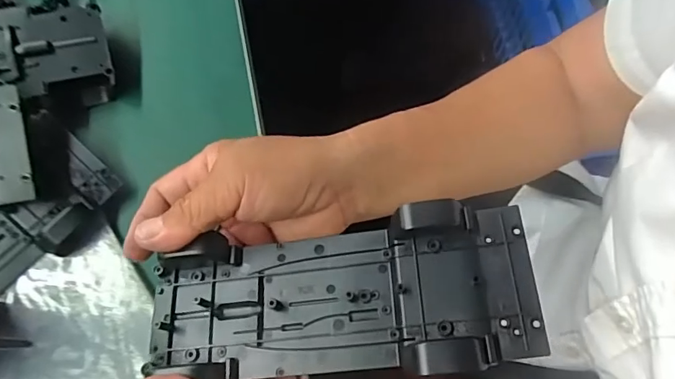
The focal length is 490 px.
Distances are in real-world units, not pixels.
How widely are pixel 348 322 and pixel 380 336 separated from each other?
0.056 ft

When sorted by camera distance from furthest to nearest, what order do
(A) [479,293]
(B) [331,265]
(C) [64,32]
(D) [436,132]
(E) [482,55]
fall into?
(E) [482,55] > (C) [64,32] > (D) [436,132] > (B) [331,265] > (A) [479,293]

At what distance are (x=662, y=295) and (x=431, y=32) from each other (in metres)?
1.039

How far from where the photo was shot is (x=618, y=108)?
305 mm

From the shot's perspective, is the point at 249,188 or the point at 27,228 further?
the point at 27,228

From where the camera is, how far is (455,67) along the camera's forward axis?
1201 millimetres

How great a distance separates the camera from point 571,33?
0.328 m

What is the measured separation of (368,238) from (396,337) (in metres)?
0.052

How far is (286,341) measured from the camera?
9.56 inches

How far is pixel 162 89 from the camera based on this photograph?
0.388m

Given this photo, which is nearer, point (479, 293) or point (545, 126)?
point (479, 293)

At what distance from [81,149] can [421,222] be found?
0.799 feet

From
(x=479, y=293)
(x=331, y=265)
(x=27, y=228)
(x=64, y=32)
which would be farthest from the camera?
(x=64, y=32)

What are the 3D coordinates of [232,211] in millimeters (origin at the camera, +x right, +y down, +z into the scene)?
(-52, 11, 249)

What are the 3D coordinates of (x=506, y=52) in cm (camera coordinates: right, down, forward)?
(39.4, -31.9, 111.7)

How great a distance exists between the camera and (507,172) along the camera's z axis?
1.066 feet

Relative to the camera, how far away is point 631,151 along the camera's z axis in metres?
0.292

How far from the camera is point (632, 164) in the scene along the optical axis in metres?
0.290

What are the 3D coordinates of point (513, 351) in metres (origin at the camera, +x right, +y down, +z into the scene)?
(0.078, 0.071, 0.210)

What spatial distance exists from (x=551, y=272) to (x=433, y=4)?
0.916 m

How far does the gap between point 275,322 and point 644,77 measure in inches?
9.65

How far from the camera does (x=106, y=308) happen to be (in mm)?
320
